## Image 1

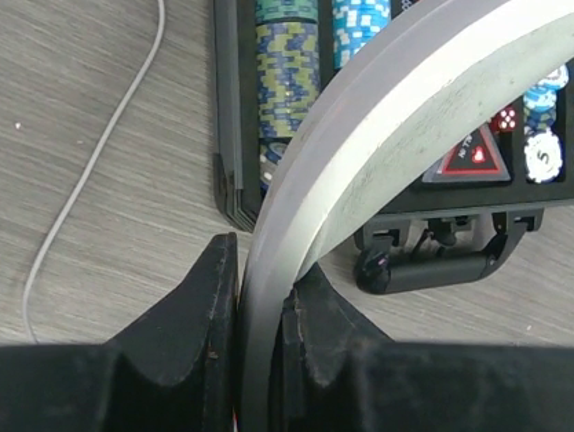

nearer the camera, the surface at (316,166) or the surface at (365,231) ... the surface at (316,166)
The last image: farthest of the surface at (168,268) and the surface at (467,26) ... the surface at (168,268)
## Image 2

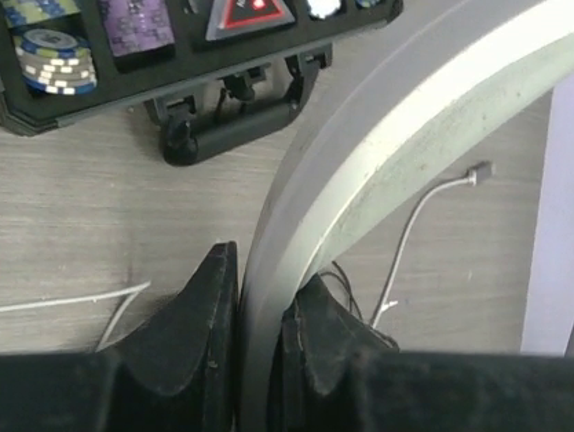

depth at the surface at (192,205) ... 441 mm
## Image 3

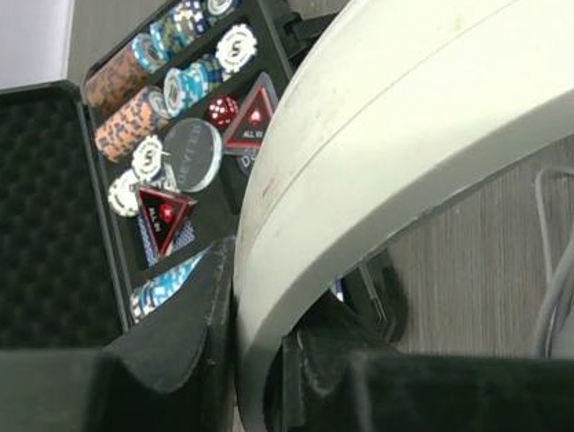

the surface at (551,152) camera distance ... 370 mm
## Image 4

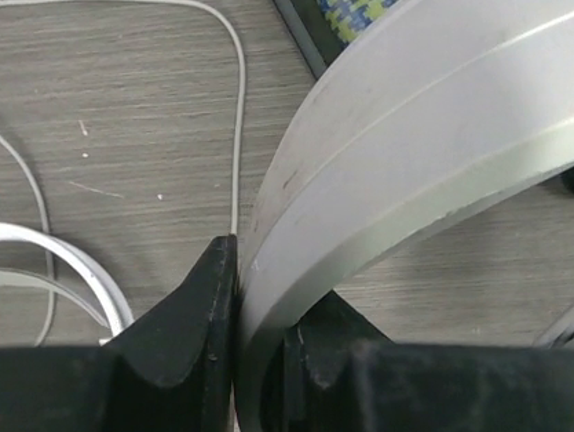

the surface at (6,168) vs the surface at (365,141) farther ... the surface at (6,168)
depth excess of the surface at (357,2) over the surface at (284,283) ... 211 mm
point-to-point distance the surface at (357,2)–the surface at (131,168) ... 171 mm
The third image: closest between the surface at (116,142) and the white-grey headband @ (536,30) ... the white-grey headband @ (536,30)
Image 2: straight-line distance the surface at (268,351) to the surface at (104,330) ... 335 mm
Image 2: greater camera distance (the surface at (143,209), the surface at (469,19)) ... the surface at (143,209)
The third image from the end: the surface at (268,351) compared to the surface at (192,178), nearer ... the surface at (268,351)
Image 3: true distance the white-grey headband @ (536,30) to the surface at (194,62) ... 439 mm
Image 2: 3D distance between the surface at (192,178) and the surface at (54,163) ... 103 mm
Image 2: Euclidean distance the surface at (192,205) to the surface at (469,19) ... 369 mm
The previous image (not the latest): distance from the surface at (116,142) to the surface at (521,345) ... 348 mm
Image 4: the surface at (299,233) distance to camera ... 91 mm
